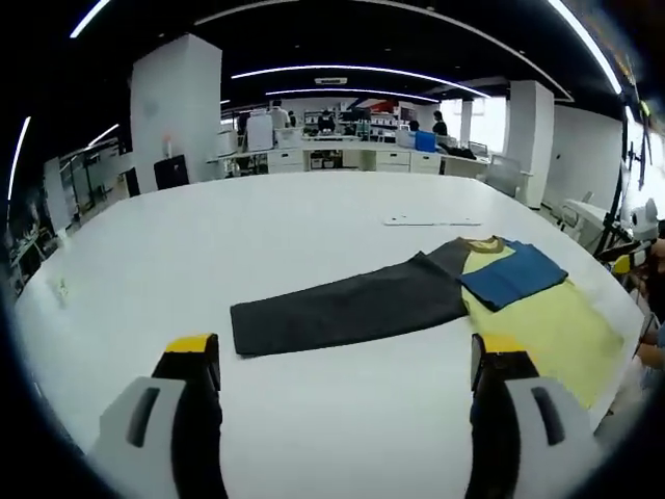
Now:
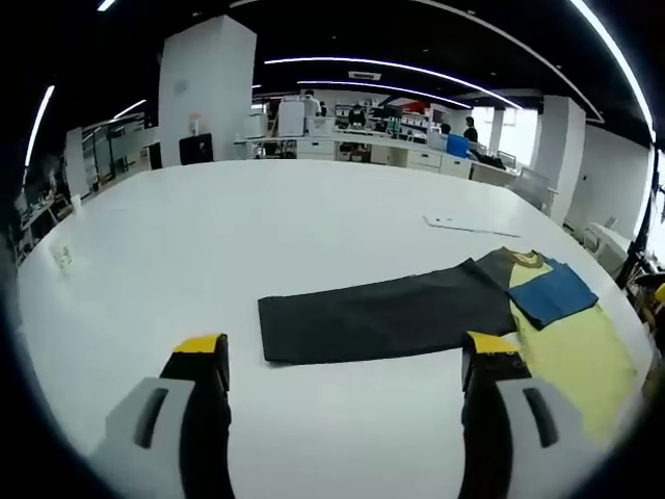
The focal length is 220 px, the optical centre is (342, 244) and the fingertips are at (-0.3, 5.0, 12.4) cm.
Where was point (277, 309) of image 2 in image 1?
[246, 312]
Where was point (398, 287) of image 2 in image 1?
[348, 285]
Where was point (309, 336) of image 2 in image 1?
[272, 332]
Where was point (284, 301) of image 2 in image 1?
[251, 306]
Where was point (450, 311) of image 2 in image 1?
[400, 301]
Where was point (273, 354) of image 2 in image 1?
[243, 348]
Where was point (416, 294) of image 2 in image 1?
[365, 290]
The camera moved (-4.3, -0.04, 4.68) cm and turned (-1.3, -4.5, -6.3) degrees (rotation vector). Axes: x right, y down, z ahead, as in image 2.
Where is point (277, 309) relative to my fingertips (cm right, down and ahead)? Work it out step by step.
In image 1: (246, 312)
Lens distortion: too large to triangulate
Estimated depth ≈ 22.9 cm
Right of the camera ≈ -7.2 cm
Down from the camera ≈ 7.2 cm
From the fingertips = (right, down, depth) - fingertips = (-7.2, 7.2, 22.9) - (-0.3, 5.0, 12.4) = (-6.9, 2.2, 10.5) cm
Between the fingers? no
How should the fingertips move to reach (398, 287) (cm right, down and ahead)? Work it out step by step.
In image 1: (348, 285)
Lens distortion: small
With the camera's turn undone = (348, 285) rotated by (1.3, 4.5, 6.3) degrees = (361, 281)
Shift in x = 361 - 398 = -37 px
Pixels from centre = 361 - 342 = 19 px
Depth = (focal length × move right - pixels from centre × move ahead) / shift = (220 × (-4.3) - 19 × 4.68) / (-37) = (-946 - 88.92) / (-37) = -1034.92 / (-37) = 28.0 cm
Right of the camera ≈ 7.4 cm
Down from the camera ≈ 5.6 cm
From the fingertips = (right, down, depth) - fingertips = (7.4, 5.6, 28.0) - (-0.3, 5.0, 12.4) = (7.7, 0.6, 15.6) cm
Between the fingers? no
